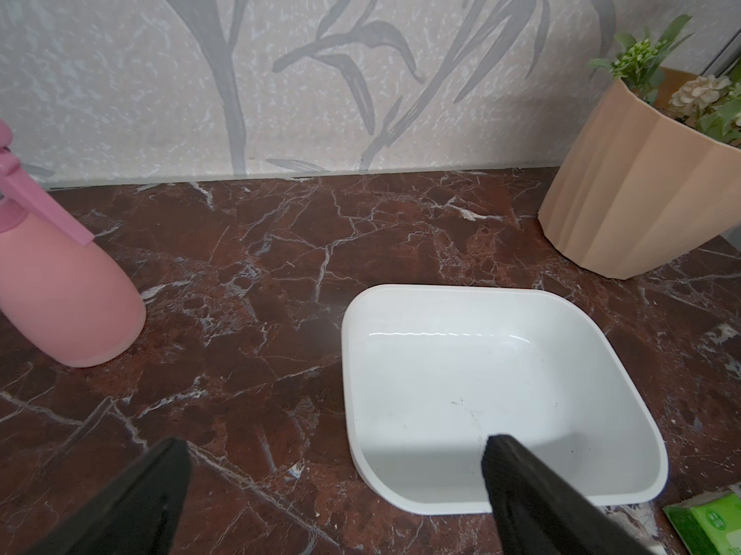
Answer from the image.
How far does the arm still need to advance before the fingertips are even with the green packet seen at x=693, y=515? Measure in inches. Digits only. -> 3.0
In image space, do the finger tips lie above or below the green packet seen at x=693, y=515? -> Above
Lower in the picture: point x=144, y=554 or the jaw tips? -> Point x=144, y=554
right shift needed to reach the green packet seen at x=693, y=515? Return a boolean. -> True
